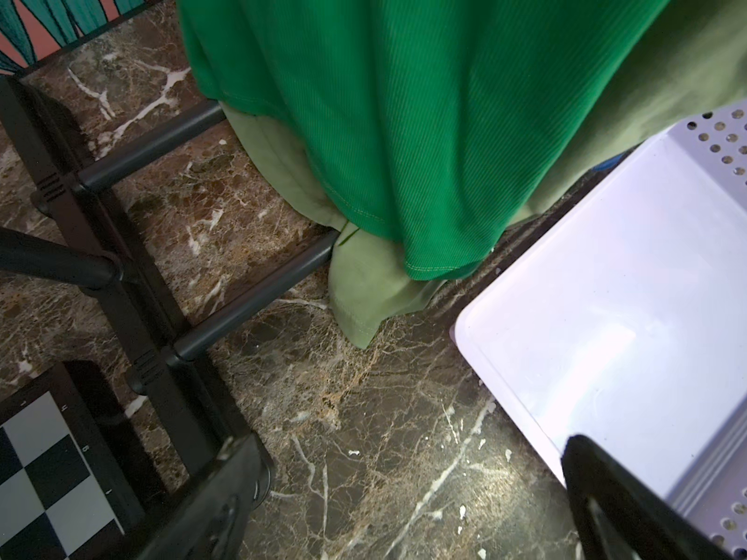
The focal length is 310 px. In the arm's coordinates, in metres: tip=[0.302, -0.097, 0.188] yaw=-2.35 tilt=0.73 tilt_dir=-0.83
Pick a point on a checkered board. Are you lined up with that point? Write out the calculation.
Checkered board: at (39, 496)
Where the gripper would land if it went straight down: (398, 393)
Error right in the picture ≈ -0.241 m
Error up in the picture ≈ -0.057 m
Picture right, in the arm's axes = (cos(yaw), sin(yaw)) = (cos(-2.35), sin(-2.35)) = (-0.703, -0.711)
Picture up, in the arm's axes = (-sin(yaw), cos(yaw)) = (0.711, -0.703)
Move = error right × picture right + error up × picture up = -0.241 × (-0.703, -0.711) + (-0.057) × (0.711, -0.703) = (0.129, 0.211) m
New position = tip + move = (0.302, -0.097) + (0.129, 0.211) = (0.431, 0.114) m
Distance to move = √(0.129² + 0.211²) = 0.247 m
Lined up (within 0.02 m)? 0.247 ≥ 0.02, so no
